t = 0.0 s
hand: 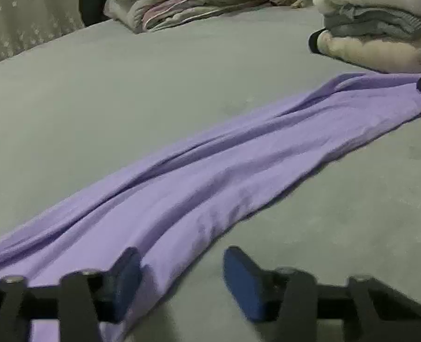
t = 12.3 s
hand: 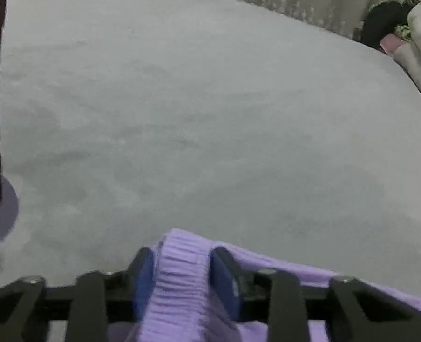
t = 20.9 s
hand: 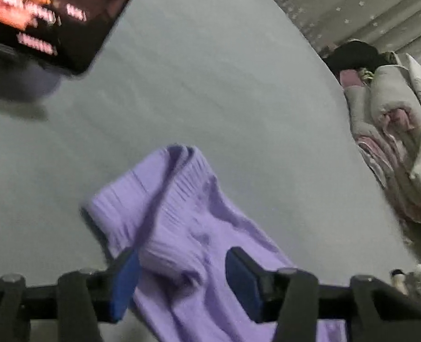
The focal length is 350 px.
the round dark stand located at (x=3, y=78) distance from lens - 189 mm
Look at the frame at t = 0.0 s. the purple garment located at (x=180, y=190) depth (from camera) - 203 mm
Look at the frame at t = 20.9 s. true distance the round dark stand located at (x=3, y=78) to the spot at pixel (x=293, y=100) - 606 mm
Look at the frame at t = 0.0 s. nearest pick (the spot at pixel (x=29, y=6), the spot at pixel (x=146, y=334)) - the spot at pixel (x=146, y=334)
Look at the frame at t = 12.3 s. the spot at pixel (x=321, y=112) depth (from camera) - 467 mm
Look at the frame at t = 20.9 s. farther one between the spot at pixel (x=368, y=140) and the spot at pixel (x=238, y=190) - the spot at pixel (x=368, y=140)
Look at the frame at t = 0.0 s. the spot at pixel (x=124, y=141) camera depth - 310 mm
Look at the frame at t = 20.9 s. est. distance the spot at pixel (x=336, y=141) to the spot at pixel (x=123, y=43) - 691 mm
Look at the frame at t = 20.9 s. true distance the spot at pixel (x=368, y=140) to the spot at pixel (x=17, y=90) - 1187 mm
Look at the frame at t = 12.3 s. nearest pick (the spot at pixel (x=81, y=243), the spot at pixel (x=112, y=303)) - the spot at pixel (x=112, y=303)
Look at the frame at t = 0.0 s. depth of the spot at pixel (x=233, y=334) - 136 mm
